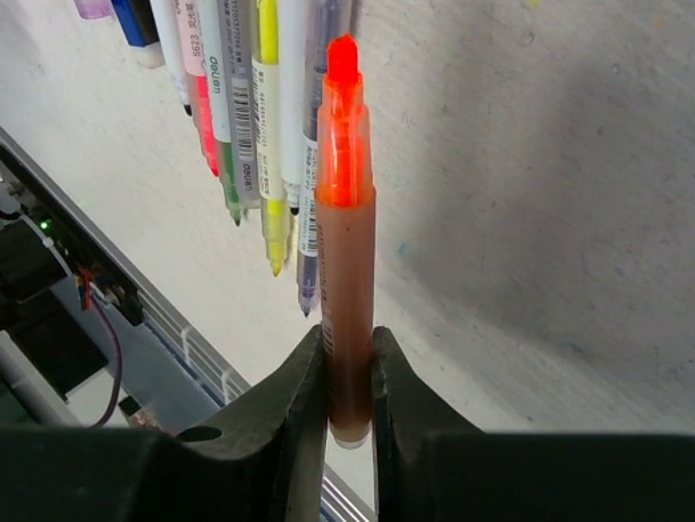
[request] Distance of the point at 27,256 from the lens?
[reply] 44.3 centimetres
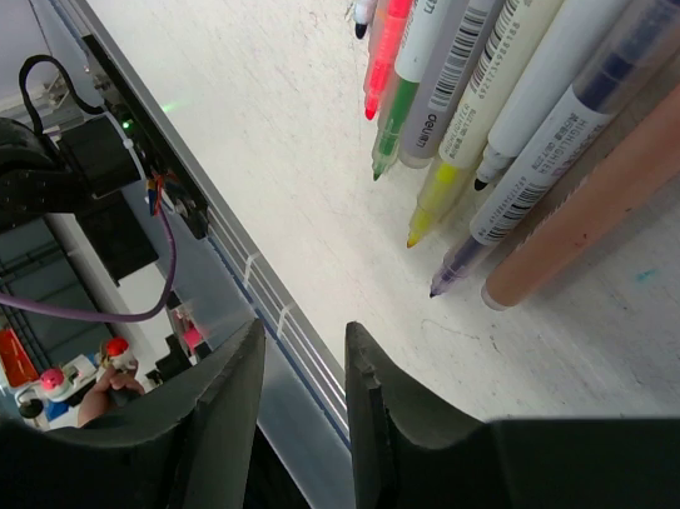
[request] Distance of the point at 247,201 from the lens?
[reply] 30.2 centimetres
